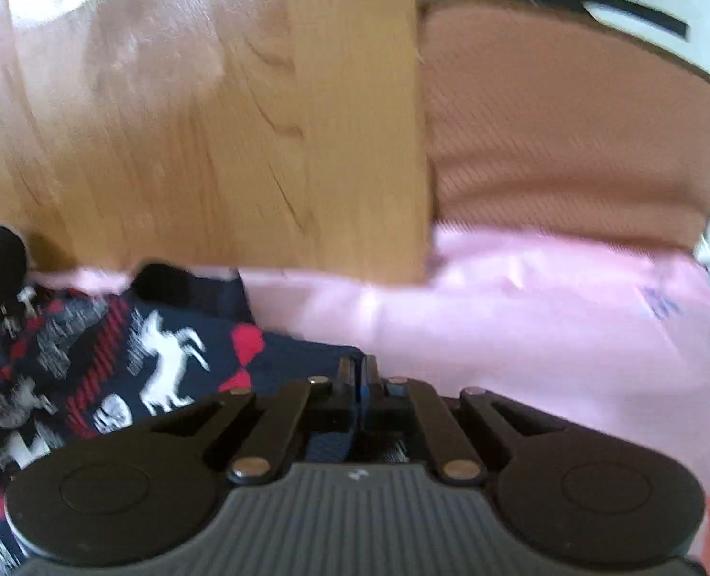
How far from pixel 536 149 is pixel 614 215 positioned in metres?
0.12

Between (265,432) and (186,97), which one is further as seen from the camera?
(186,97)

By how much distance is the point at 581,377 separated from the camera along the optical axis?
0.19 metres

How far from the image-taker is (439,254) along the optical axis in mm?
306

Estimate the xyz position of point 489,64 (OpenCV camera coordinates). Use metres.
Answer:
(0.119, -0.196, 0.252)

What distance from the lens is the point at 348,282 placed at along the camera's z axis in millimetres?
293

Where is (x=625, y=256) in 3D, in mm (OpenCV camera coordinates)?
(260, -29, 269)

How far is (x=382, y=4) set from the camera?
0.768ft

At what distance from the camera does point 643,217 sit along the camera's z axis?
29.3 cm

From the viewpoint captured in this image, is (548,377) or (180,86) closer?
(548,377)

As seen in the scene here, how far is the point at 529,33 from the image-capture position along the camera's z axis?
0.741 feet

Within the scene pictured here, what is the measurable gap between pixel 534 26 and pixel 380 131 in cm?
18.2

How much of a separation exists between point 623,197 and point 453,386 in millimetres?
308

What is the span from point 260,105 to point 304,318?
21.5 centimetres

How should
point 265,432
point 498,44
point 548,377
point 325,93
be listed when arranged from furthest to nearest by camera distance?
point 325,93 → point 498,44 → point 548,377 → point 265,432

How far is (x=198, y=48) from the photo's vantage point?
0.892 ft

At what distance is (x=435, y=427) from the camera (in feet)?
0.23
